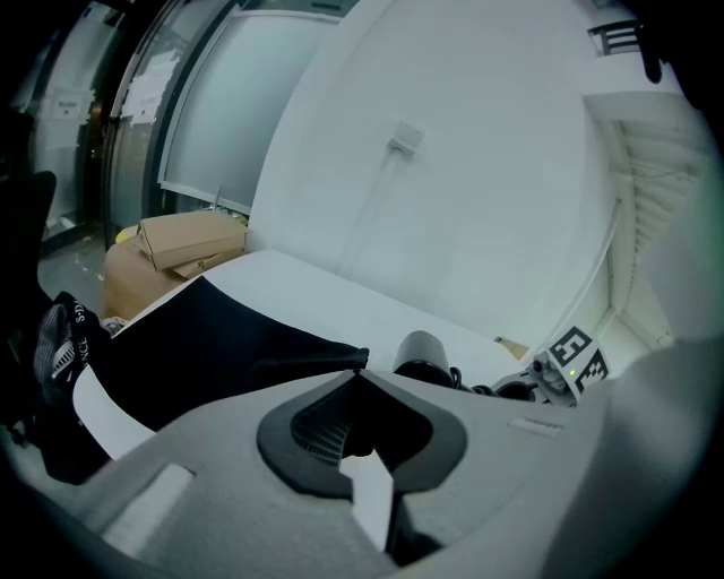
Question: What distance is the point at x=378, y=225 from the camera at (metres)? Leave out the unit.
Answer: 0.550

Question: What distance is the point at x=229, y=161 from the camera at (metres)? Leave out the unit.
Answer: 0.647

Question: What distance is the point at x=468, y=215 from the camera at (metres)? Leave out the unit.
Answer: 0.540

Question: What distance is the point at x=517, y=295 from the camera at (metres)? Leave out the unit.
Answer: 0.738

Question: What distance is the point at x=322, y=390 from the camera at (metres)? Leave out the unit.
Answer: 0.081

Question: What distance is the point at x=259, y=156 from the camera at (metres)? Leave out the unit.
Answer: 0.658

